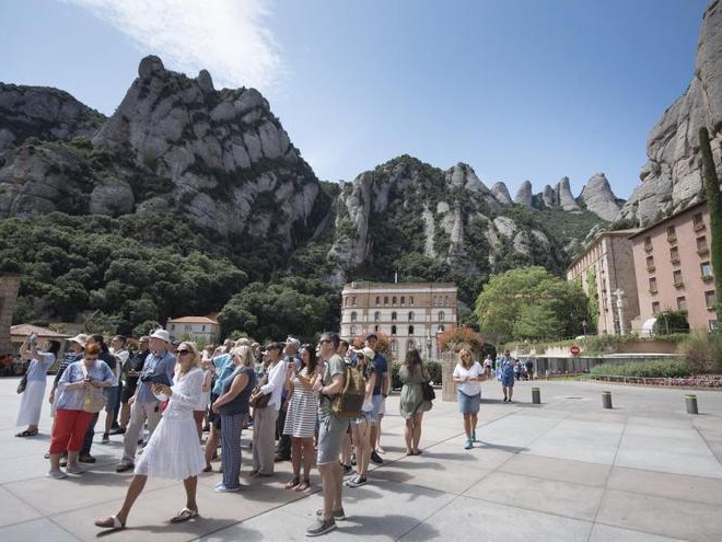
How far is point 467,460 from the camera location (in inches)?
248

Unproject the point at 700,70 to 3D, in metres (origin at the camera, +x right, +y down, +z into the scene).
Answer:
(46.97, -27.63, 47.65)

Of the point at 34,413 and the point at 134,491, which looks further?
the point at 34,413

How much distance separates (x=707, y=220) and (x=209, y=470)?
140 feet

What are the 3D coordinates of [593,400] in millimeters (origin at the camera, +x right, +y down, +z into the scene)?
(9042, 4994, 13887)

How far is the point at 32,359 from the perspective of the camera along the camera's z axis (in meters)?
8.49

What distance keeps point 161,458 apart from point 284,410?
3.46 metres

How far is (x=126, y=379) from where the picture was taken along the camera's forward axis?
851cm

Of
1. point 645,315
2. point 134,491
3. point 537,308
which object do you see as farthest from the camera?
point 537,308

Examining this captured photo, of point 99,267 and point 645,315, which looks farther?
point 99,267

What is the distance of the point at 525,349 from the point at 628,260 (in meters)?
18.2

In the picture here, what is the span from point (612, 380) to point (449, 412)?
16.7 metres

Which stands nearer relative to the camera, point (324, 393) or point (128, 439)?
point (324, 393)

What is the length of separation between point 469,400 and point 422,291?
65.5 metres

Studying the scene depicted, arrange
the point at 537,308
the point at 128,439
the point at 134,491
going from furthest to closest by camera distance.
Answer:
the point at 537,308 > the point at 128,439 > the point at 134,491

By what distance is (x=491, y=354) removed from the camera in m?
54.1

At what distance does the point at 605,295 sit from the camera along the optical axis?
44.4m

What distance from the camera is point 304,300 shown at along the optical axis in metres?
81.0

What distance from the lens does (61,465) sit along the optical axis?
638 centimetres

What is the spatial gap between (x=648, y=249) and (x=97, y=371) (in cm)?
4685

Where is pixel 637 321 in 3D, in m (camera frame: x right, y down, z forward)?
(30.22, 5.50, 38.53)

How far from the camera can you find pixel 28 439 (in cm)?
787

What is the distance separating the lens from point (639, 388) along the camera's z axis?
1842cm
